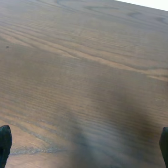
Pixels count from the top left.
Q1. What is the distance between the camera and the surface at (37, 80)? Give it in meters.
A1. around 0.275 meters

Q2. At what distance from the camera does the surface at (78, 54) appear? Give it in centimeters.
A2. around 33.0 centimeters

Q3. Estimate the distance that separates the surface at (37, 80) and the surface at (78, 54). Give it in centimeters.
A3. around 10.6 centimeters

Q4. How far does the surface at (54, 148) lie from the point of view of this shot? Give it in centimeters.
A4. around 20.4 centimeters

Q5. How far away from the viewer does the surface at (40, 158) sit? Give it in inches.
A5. around 7.7 inches

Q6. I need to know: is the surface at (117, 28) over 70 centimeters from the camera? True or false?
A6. false

